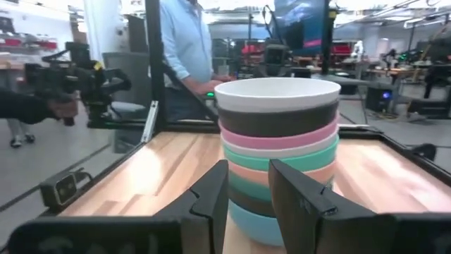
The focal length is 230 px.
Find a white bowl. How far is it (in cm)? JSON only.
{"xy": [262, 89], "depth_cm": 33.8}
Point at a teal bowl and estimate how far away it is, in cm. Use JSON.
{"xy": [317, 159], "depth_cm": 24.5}
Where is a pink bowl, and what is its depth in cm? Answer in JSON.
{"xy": [299, 140], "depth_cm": 23.3}
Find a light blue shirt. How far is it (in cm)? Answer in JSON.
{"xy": [185, 32], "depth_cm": 124.3}
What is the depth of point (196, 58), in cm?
131.8
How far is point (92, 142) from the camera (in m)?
2.91
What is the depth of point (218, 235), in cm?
7.1
